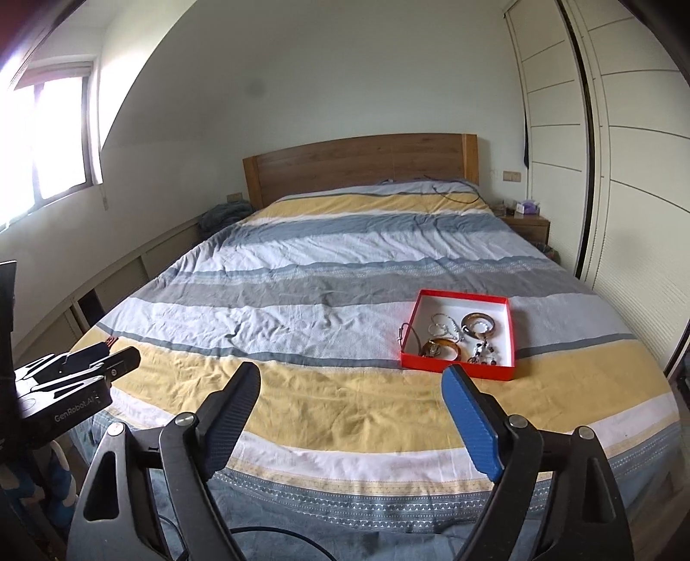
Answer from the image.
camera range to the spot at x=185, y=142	163.1 cm
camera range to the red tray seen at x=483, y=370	39.4 cm
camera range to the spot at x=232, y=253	116.2 cm
